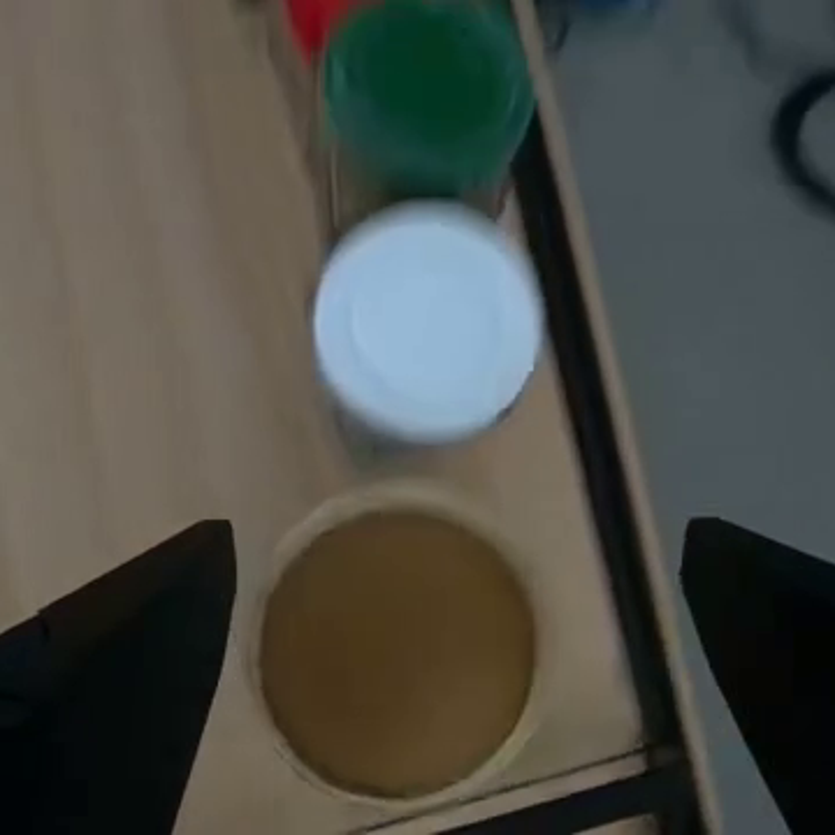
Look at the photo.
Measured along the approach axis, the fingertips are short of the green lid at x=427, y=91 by 6.9 cm.
